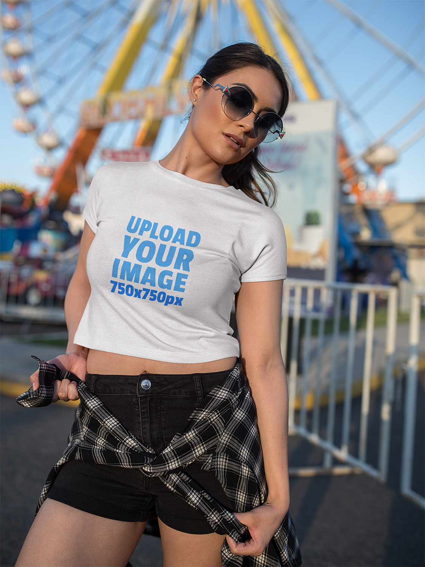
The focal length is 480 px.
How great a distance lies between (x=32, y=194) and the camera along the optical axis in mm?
18078

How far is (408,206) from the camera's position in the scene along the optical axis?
2745 cm

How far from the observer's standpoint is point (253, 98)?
3.97 feet

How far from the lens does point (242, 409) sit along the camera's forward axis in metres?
1.14

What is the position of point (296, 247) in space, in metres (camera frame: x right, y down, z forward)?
(1.05, -0.45, 5.95)

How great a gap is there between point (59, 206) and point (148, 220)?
20650 millimetres

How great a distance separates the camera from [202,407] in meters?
1.10

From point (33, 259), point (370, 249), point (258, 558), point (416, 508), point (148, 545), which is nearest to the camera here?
point (258, 558)

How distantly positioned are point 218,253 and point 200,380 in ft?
1.00

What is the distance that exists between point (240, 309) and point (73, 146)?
64.1ft

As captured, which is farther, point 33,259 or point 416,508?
point 33,259

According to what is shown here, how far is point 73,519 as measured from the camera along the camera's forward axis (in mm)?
1054

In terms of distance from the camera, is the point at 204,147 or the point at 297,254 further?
the point at 297,254

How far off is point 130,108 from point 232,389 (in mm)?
17820

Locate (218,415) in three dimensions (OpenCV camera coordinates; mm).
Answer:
(15, 305, 1102)

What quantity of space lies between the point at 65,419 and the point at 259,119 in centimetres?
359

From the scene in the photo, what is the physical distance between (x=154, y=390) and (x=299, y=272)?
5099mm

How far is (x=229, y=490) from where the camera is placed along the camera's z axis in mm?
1079

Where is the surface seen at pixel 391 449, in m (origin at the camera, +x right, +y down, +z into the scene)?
(1.41, 1.31, 3.77)

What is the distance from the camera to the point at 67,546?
3.33 feet

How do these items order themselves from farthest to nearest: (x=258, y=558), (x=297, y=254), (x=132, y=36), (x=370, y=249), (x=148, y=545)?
1. (x=370, y=249)
2. (x=132, y=36)
3. (x=297, y=254)
4. (x=148, y=545)
5. (x=258, y=558)

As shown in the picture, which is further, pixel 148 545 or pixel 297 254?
pixel 297 254

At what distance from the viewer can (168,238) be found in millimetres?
1146
